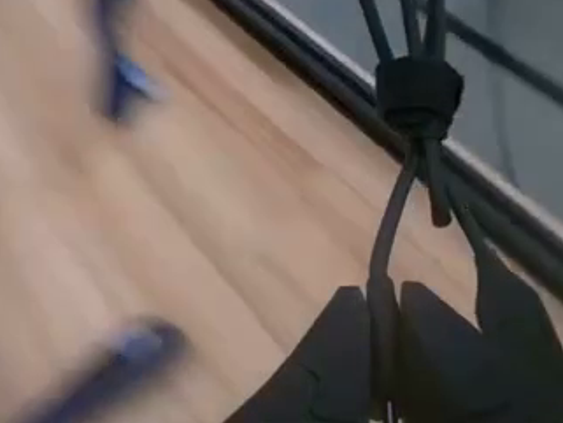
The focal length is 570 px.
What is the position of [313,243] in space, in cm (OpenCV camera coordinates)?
(1.9, 1.8, 33.0)

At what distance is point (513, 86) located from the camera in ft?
5.226

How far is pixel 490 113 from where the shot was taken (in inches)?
60.60

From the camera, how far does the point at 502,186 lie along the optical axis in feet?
1.062

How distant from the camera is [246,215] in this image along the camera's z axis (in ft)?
1.135

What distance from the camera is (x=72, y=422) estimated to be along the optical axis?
27.2cm

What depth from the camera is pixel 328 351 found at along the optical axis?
75 millimetres

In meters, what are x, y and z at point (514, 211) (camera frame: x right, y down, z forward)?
(0.133, 0.000, 0.314)

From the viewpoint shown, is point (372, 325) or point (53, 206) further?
point (53, 206)

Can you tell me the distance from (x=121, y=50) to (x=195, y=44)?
5.7 centimetres

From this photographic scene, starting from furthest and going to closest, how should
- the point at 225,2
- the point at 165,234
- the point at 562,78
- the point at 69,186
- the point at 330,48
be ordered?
the point at 562,78 > the point at 225,2 > the point at 330,48 > the point at 69,186 > the point at 165,234

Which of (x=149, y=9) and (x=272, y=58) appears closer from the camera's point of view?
(x=272, y=58)

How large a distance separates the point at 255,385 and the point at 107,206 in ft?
0.489

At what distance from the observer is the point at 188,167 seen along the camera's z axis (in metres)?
0.372

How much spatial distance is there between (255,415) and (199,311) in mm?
255

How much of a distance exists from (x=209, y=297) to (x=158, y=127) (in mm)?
139

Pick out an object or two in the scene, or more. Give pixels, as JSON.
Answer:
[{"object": "dark grey bundled USB cable", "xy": [416, 83]}]

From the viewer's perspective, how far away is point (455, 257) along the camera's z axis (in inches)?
12.43
